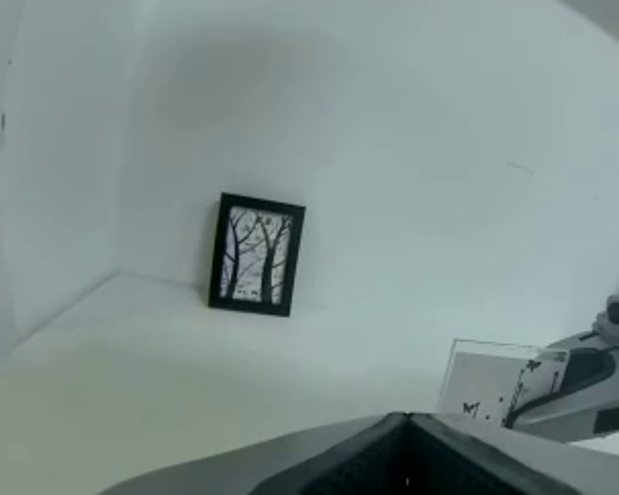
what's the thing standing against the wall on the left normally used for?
displaying a picture
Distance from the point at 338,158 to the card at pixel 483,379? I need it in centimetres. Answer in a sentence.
The real-world distance between the card at pixel 483,379 and the point at 338,158 is approximately 33.1 cm.
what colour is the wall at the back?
the wall is a plain white.
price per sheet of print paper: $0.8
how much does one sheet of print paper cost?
one sheet of print paper costs $0.8.
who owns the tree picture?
can't tell from the photo
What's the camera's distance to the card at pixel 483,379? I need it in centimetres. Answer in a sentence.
The estimated depth of the card at pixel 483,379 from the camera is 15.2 cm.
